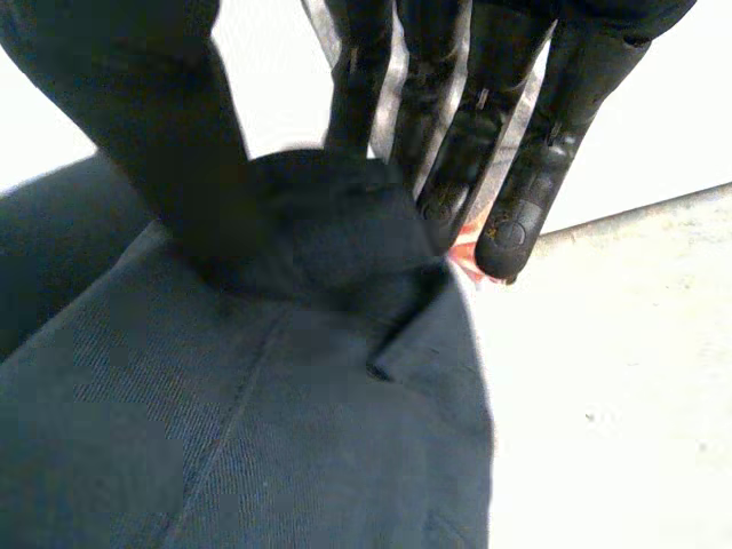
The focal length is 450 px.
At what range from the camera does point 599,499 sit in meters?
0.534

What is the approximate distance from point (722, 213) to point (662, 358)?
0.274 m

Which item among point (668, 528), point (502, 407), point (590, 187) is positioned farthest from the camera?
point (590, 187)

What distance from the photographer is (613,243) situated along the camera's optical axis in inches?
29.92

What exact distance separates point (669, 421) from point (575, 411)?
0.353 feet

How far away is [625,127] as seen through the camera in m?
0.696

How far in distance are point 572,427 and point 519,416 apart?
0.071m

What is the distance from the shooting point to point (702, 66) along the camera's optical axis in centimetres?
61.5

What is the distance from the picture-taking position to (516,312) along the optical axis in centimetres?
77.1

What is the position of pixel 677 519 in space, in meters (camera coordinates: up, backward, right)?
(-0.272, -0.487, 0.344)

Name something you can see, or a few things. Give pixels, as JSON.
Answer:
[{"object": "navy cloth", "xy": [286, 434]}]

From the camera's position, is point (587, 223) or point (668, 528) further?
point (587, 223)

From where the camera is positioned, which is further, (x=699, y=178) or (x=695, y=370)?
(x=699, y=178)

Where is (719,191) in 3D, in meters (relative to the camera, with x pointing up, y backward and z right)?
(0.128, -0.719, 0.577)

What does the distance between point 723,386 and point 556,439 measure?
20.8cm

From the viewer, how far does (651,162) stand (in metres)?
0.719

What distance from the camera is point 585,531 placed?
1.709 ft

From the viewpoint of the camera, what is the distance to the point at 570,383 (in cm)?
64.3
